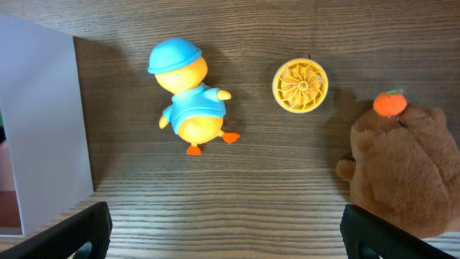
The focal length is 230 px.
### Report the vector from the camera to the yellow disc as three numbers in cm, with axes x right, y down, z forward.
(6.9, -4.2, 21.9)

